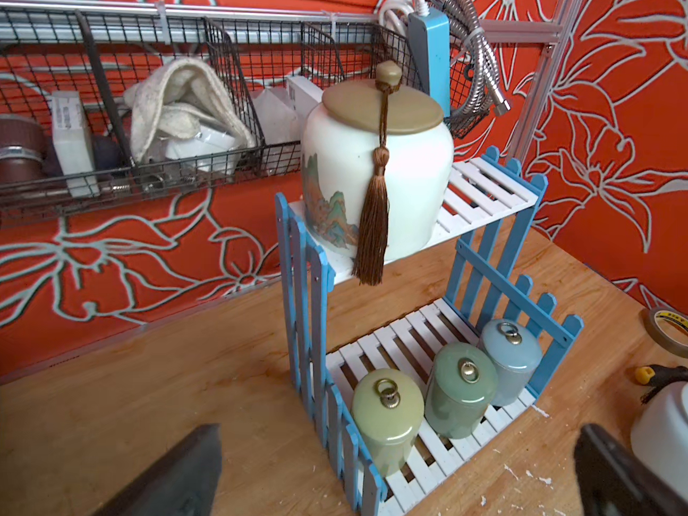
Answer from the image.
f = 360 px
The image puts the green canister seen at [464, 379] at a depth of 42 centimeters.
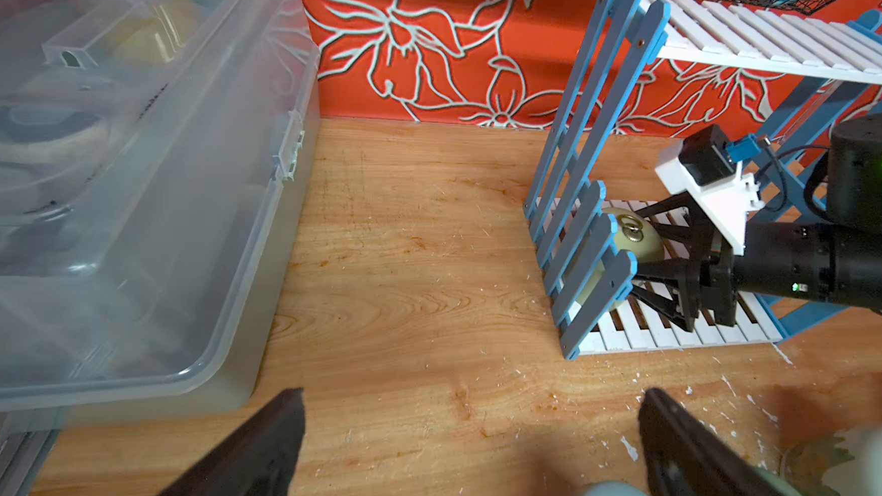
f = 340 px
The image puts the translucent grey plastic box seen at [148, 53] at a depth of 25 centimeters.
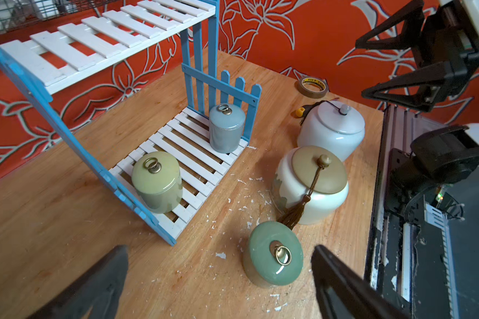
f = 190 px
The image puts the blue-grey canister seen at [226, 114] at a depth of 40 centimeters.
